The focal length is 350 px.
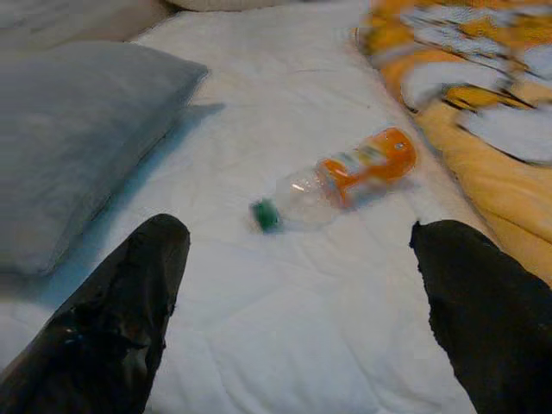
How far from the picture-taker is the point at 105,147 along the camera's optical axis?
0.387 meters

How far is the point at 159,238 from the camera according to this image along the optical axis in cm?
8.6

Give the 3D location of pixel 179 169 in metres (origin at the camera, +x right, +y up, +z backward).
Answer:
(-0.131, 0.047, -0.474)

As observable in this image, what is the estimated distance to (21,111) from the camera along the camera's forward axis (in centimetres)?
36.6

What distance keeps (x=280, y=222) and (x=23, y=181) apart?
0.246 meters

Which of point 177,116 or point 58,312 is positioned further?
point 177,116

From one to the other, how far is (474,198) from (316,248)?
160 mm

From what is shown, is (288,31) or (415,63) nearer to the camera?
(415,63)

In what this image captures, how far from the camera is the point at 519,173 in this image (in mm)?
325

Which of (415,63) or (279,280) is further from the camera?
(415,63)

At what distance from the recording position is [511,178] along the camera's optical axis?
1.051 ft

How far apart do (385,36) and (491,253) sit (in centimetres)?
64.1

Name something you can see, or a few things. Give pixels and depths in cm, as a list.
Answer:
- green cap [266, 215]: 35.2 cm

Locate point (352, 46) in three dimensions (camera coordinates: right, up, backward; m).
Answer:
(0.157, 0.327, -0.721)

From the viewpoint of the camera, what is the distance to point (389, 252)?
32.7cm

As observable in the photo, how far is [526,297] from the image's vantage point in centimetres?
6.4

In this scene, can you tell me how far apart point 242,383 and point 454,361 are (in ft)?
0.768

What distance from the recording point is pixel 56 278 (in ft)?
1.182
